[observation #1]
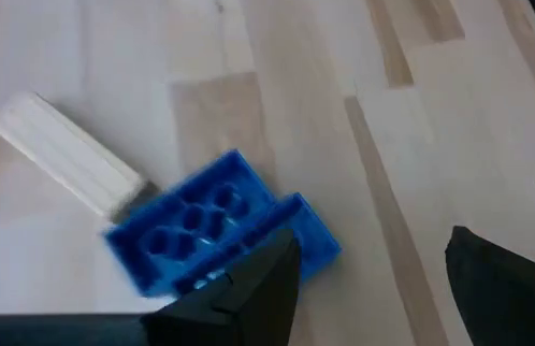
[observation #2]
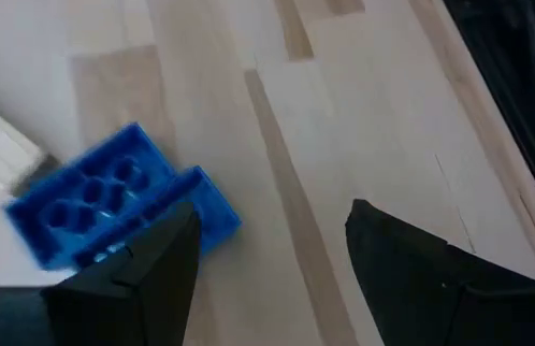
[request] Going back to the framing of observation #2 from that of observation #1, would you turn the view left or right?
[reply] right
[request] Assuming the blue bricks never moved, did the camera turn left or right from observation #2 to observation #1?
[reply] left
